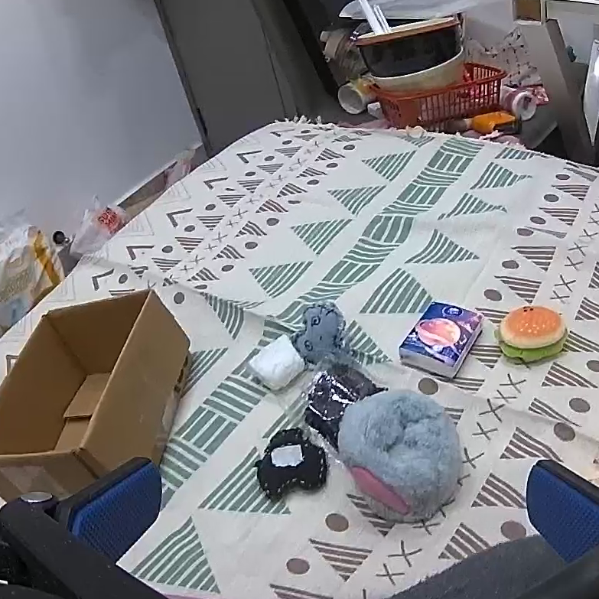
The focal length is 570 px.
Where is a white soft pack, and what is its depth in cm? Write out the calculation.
Pixel: (278, 362)
Edge pixels: (257, 379), (297, 351)
Span in pixels = √((297 − 257)² + (379 − 351)²) = 49 px
True span ≈ 4.2 cm
Depth = focal length × true span / span in pixels = 570 × 4.2 / 49 = 48.9 cm
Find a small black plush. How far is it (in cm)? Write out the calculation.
Pixel: (291, 463)
Edge pixels: (257, 470), (325, 453)
Span in pixels = √((325 − 257)² + (470 − 453)²) = 70 px
True span ≈ 5.5 cm
Depth = focal length × true span / span in pixels = 570 × 5.5 / 70 = 44.8 cm
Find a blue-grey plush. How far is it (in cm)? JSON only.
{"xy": [322, 326], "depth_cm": 49.9}
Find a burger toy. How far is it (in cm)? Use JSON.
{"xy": [532, 331], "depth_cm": 45.9}
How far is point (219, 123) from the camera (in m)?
1.829
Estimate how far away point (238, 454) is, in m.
0.465
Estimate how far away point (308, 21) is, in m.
0.918
